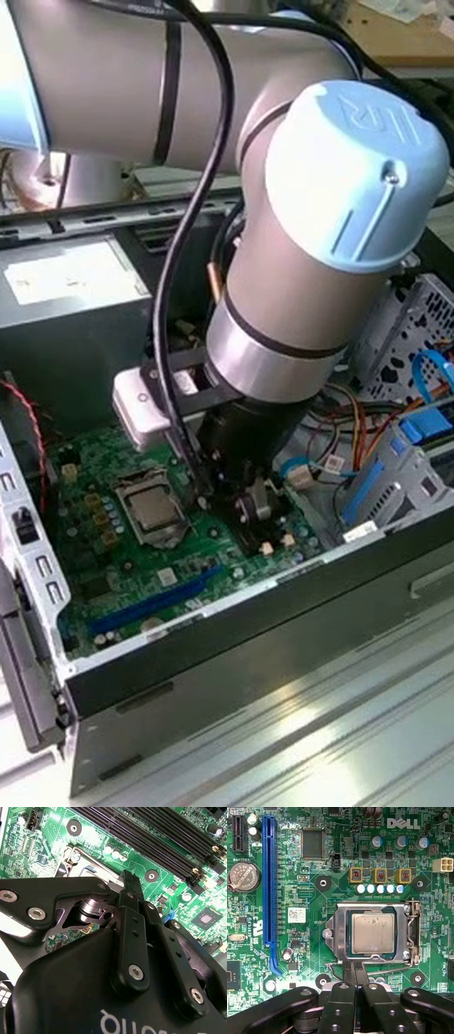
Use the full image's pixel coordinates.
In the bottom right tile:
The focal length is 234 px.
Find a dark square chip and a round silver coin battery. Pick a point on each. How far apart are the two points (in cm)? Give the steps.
Dark square chip: at (312, 842), depth ≈ 17.4 cm
Round silver coin battery: at (242, 876), depth ≈ 16.5 cm
Gap in the image plane ≈ 5.6 cm
Depth gap = 17.4 - 16.5 = 0.9 cm
Straight-line distance = sqrt(gap in the image plane^2 + depth gap^2) = sqrt(5.6^2 + 0.9^2) = 5.7 cm
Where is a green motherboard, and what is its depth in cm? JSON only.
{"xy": [332, 875], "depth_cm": 17.7}
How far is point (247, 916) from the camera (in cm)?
17.2
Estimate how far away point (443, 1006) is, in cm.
9.6
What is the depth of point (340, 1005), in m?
0.094
